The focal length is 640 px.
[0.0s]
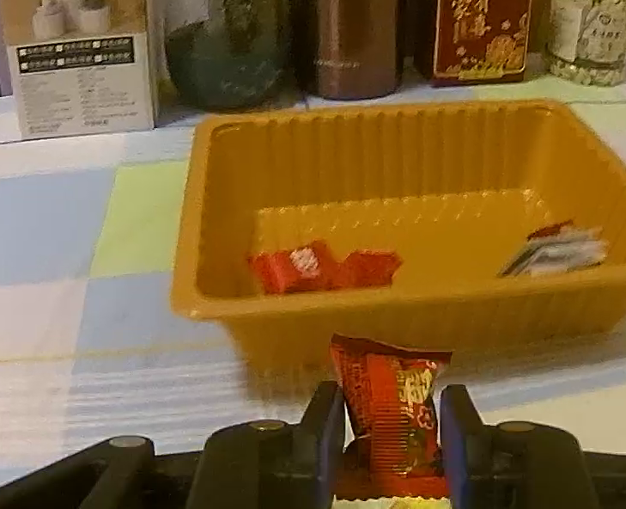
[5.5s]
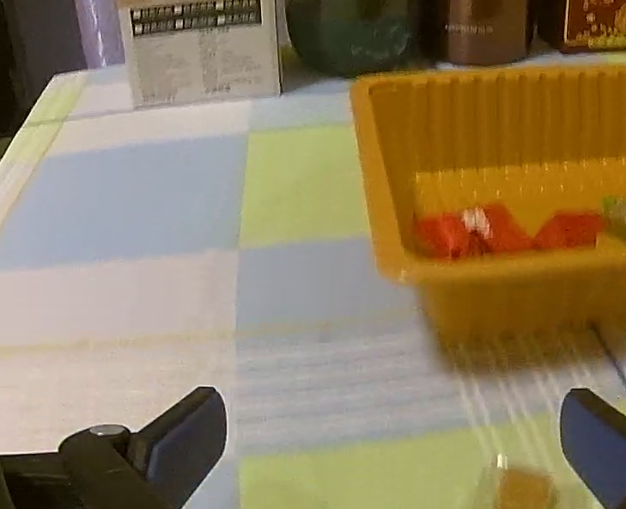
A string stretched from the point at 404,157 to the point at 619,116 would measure 15.6 centimeters.
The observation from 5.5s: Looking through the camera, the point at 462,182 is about 41.5 centimeters away.
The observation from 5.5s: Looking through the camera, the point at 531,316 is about 28.3 centimeters away.
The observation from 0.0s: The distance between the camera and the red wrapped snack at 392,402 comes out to 14.6 centimeters.
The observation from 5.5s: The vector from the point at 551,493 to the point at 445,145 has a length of 25.7 centimeters.
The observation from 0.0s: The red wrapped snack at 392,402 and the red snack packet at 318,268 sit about 20.9 centimeters from each other.
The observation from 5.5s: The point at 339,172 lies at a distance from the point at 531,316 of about 19.2 centimeters.
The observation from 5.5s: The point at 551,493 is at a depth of 21.9 centimeters.
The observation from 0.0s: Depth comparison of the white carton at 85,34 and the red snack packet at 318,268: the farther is the white carton.
